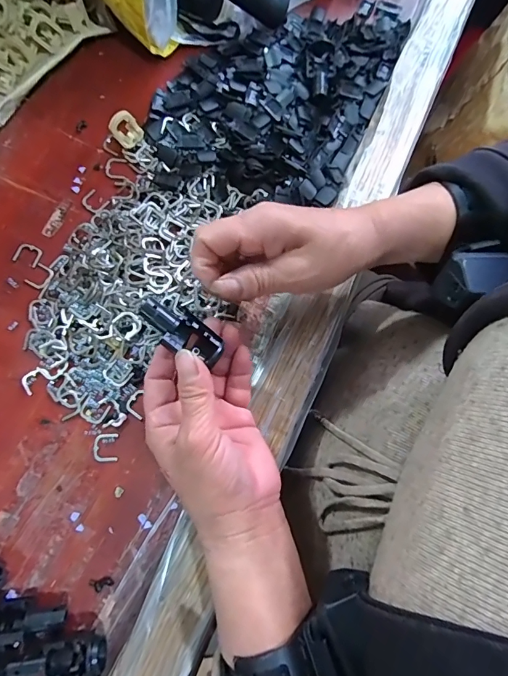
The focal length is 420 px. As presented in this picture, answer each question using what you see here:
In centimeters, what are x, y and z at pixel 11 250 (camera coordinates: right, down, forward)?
(-19.0, -6.8, 32.9)

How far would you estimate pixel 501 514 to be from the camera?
0.491 ft

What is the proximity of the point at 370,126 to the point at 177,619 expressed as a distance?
408 mm

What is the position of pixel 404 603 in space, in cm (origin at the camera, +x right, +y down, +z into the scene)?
(5.7, 10.2, 16.1)

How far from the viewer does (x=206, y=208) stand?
343mm

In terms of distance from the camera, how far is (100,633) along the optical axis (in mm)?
264

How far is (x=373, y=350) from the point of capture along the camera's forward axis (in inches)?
12.49

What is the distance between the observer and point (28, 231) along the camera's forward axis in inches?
13.19

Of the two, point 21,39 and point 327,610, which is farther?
point 21,39

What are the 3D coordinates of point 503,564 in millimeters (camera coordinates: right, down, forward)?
(85, 77, 143)

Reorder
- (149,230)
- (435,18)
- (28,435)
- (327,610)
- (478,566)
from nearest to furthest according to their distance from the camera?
(478,566)
(327,610)
(28,435)
(149,230)
(435,18)

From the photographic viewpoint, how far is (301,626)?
0.23 m

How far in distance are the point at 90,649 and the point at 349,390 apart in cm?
23.0

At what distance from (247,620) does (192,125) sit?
361mm

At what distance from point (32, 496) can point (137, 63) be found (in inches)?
14.78

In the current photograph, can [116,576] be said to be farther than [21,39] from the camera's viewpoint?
No

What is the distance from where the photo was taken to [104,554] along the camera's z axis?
27.9 cm

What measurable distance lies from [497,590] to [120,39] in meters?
0.48

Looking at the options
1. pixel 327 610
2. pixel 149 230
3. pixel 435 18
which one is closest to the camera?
pixel 327 610

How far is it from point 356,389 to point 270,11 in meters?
0.35

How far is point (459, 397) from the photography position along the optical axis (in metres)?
0.19

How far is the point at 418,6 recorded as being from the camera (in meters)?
0.42
